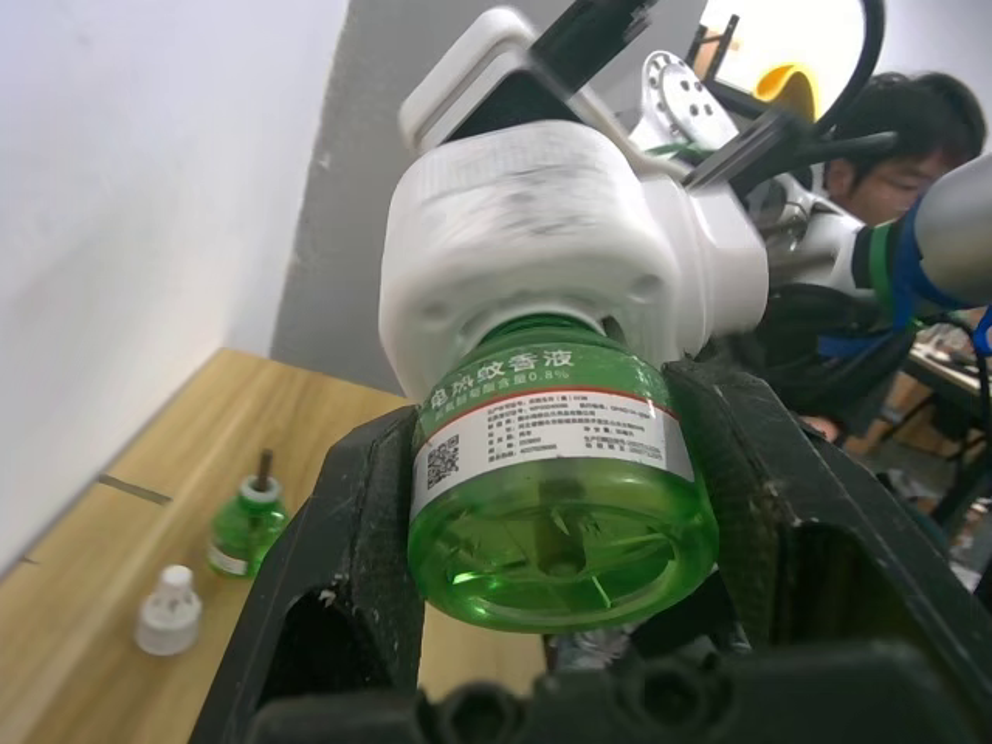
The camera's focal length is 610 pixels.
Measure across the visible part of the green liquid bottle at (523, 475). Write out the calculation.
Real span ~ 3.8 cm
Edges: (413, 475), (701, 475)
Span in pixels = 701 - 413 = 288 px
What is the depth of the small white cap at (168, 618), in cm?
28.5
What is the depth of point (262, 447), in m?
0.434
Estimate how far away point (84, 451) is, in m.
0.351
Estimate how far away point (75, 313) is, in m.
0.295
